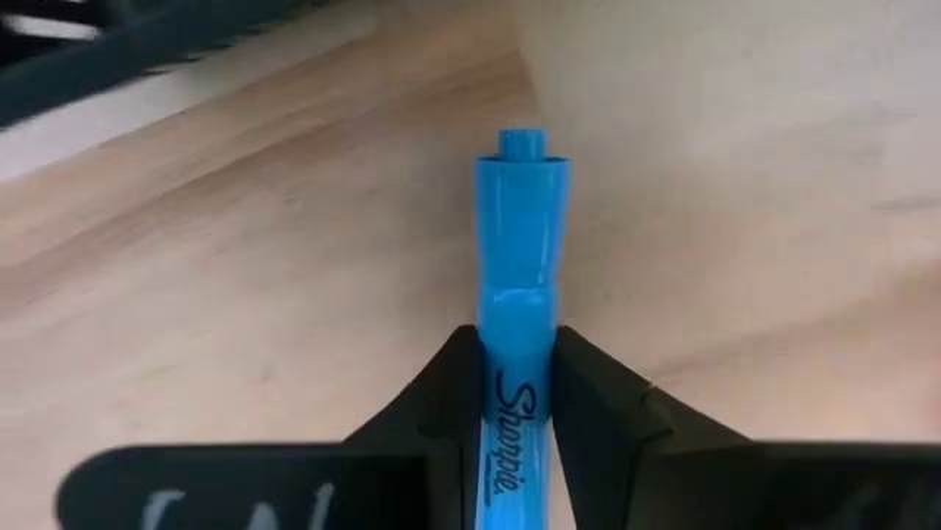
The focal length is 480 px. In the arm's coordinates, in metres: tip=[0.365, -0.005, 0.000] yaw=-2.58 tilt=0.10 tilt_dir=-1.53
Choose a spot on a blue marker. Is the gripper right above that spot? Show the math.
Blue marker: pixel (518, 242)
Spot straight below the gripper: (518, 352)
Gap right in the image: about -0.002 m
Gap up in the image: about 0.029 m
Image right, in the arm's axes = (cos(yaw), sin(yaw)) = (cos(-2.58), sin(-2.58)) = (-0.846, -0.533)
Image up, in the arm's axes = (-sin(yaw), cos(yaw)) = (0.533, -0.846)
Move = gap right * image right + gap up * image up = -0.002 * (-0.846, -0.533) + 0.029 * (0.533, -0.846) = (0.017, -0.023) m
Goal = tip + move = (0.365, -0.005) + (0.017, -0.023) = (0.382, -0.028) m
Distance to move = sqrt(0.017^2 + (-0.023)^2) = 0.029 m
Lined up (within 0.02 m)? 0.029 >= 0.02, so no
